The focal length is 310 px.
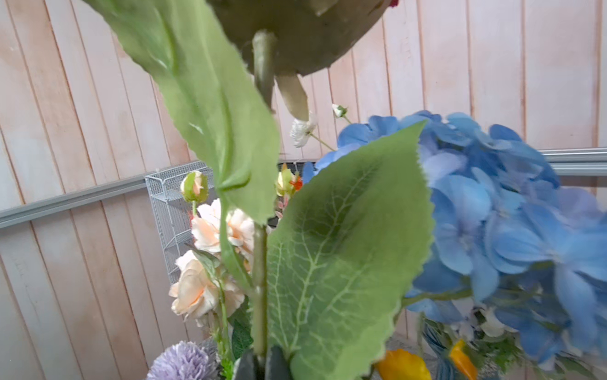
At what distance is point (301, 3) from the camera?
0.261 ft

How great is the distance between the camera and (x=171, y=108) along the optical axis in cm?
7.5

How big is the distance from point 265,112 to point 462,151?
13.5 centimetres

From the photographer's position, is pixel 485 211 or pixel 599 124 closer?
pixel 485 211

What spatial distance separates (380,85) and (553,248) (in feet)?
1.832

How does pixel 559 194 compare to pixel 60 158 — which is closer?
pixel 559 194

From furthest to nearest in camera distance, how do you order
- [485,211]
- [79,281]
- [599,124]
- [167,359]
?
[79,281], [599,124], [167,359], [485,211]

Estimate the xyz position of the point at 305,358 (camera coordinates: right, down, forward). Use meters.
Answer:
(0.000, 0.042, 0.084)

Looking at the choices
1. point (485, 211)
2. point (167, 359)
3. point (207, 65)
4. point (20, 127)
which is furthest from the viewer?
point (20, 127)

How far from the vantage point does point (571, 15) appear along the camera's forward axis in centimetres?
45.9

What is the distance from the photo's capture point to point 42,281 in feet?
1.946

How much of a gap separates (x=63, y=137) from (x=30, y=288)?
310 millimetres

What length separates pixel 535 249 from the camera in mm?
151

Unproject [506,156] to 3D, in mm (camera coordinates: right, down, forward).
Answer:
(108, -17, 184)

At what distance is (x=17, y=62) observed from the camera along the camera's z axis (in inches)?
22.06

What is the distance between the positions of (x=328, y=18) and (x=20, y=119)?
2.530 ft

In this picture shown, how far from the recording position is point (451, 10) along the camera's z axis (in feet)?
1.794

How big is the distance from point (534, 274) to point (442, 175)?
6.3 centimetres

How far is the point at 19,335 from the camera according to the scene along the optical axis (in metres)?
0.566

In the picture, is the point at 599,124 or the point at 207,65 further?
the point at 599,124

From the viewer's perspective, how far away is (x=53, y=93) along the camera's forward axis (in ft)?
1.982

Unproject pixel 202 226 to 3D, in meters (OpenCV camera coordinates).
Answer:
(-0.086, 0.028, 0.249)

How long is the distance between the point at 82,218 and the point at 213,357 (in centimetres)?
58.6
